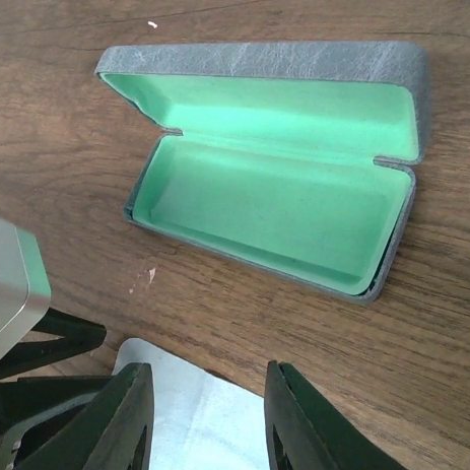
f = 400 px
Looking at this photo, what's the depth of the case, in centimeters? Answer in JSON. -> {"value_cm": 23.0}
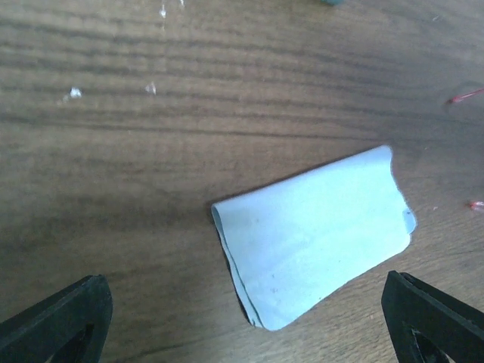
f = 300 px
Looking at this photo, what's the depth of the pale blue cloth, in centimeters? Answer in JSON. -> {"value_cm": 16.4}
